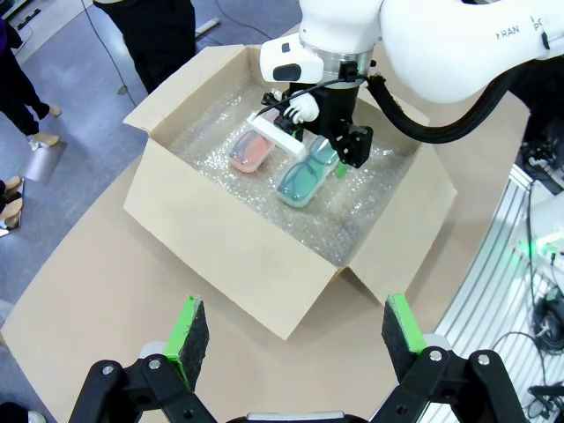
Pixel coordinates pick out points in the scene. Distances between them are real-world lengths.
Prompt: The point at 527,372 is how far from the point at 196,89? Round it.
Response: 0.95 meters

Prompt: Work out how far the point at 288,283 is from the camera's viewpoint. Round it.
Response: 0.41 meters

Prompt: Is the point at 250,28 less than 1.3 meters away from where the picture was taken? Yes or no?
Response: no

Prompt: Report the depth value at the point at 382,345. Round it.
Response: 0.45 meters

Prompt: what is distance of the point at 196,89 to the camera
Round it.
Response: 0.50 meters

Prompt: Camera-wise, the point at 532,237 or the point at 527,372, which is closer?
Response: the point at 527,372

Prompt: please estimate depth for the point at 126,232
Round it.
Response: 0.51 meters

